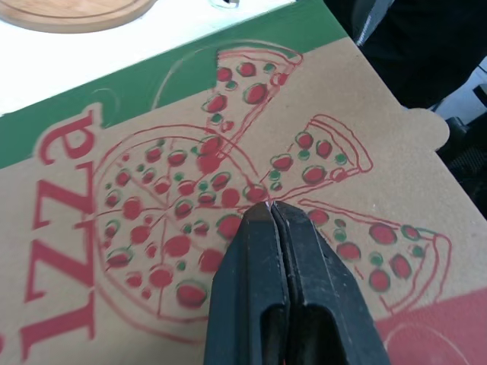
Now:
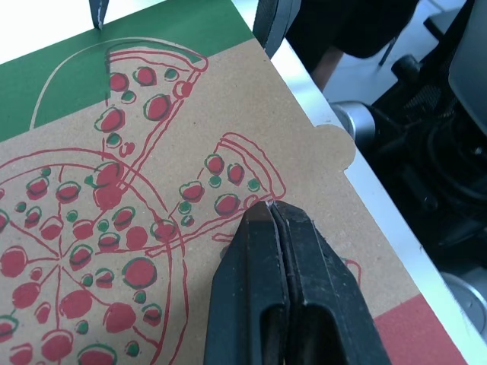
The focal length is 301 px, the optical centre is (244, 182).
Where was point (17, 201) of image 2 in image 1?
[138, 163]
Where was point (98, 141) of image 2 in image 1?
[204, 120]
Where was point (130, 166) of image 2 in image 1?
[229, 140]
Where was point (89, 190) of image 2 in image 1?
[194, 157]
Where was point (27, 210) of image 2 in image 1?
[145, 170]
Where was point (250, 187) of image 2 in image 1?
[337, 161]
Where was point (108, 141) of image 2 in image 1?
[212, 120]
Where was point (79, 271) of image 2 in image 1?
[181, 220]
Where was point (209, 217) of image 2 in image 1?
[296, 184]
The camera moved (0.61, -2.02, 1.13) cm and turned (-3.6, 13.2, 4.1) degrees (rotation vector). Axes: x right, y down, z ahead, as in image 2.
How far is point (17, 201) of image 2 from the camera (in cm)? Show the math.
Same point in image 1: (138, 163)
Lens distortion: small
Corrected for the turn = (138, 163) rotated by (3.6, -13.2, -4.1) degrees = (49, 152)
Shift in y = 152 - 201 = -49 px
Pixels from centre = 152 - 182 = -30 px
Depth = (focal length × move down - pixels from centre × move ahead) / shift = (301 × (-2.02) - (-30) × 1.13) / (-49) = (-608.02 - (-33.9)) / (-49) = -574.12 / (-49) = 11.7 cm
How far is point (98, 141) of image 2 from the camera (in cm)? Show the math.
Same point in image 1: (204, 120)
Lens distortion: small
Corrected for the turn = (204, 120) rotated by (3.6, -13.2, -4.1) degrees = (123, 101)
Shift in y = 101 - 141 = -40 px
Pixels from centre = 101 - 182 = -81 px
Depth = (focal length × move down - pixels from centre × move ahead) / shift = (301 × (-2.02) - (-81) × 1.13) / (-40) = (-608.02 - (-91.53)) / (-40) = -516.49 / (-40) = 12.9 cm
